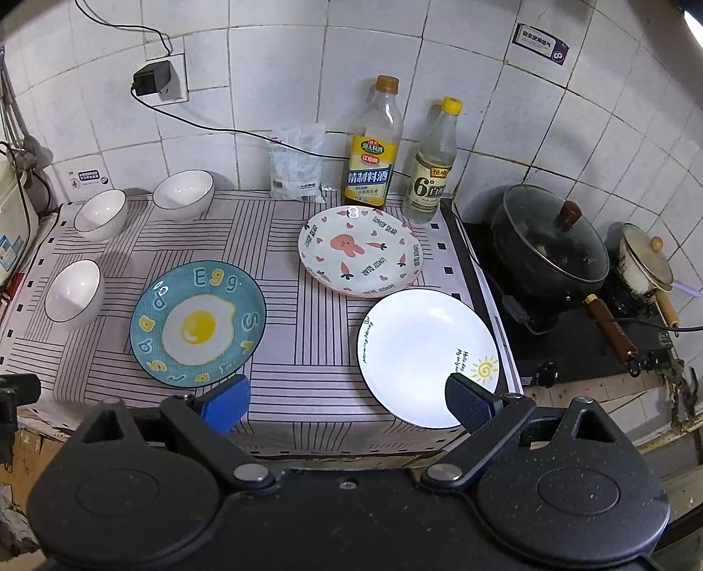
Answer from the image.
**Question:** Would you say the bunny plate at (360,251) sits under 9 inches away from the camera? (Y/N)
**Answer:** N

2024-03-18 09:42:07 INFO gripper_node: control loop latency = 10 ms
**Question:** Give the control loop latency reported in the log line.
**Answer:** 10 ms

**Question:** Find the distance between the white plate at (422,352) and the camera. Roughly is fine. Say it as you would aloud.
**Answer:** seventeen inches

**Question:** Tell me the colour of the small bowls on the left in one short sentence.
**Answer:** The small bowls are white.

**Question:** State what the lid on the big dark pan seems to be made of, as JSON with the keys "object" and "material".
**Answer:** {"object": "pan lid", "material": "glass"}

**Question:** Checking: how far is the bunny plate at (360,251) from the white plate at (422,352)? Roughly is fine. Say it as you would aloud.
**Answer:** eight inches

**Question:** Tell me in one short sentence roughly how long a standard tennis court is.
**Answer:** A standard tennis court is about 23.8 metres long.

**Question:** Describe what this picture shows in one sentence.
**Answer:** A two-armed robot or gripper setup faces a kitchen counter with a patterned cloth, holding plates, small bowls and two bottles, with a stove and pans to the right.

